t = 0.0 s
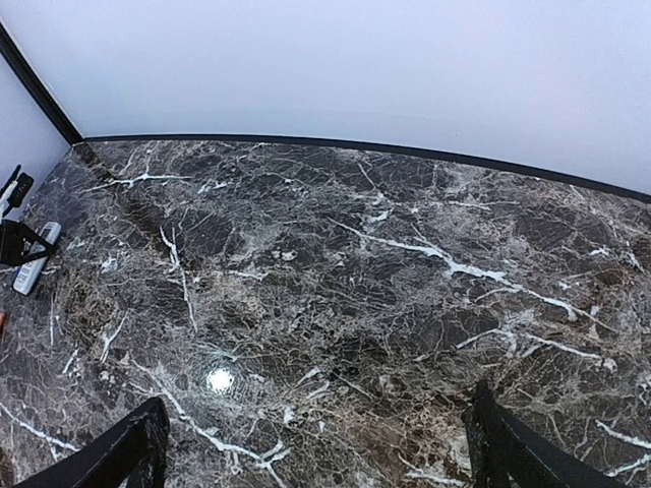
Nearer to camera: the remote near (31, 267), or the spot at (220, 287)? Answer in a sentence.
The spot at (220, 287) is closest.
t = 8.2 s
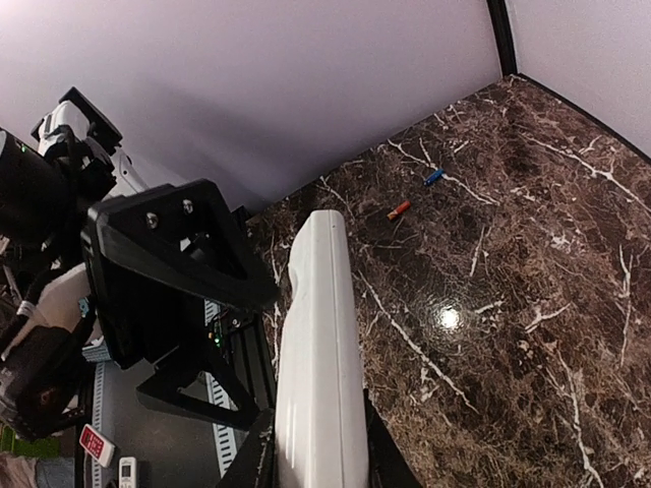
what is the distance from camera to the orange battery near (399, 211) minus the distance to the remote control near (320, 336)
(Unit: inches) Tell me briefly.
Close to 18.6 in.
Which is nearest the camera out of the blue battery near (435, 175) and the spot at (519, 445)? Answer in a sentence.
The closer one is the spot at (519, 445).
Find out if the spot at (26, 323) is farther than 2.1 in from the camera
Yes
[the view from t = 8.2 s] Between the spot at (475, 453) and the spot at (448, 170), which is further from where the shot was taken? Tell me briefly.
The spot at (448, 170).
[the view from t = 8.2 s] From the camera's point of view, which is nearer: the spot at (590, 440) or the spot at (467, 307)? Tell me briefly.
Closer: the spot at (590, 440)
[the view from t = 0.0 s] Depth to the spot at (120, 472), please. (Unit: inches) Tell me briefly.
Looks like 2.5 in.
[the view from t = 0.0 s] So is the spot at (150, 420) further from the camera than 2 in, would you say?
Yes
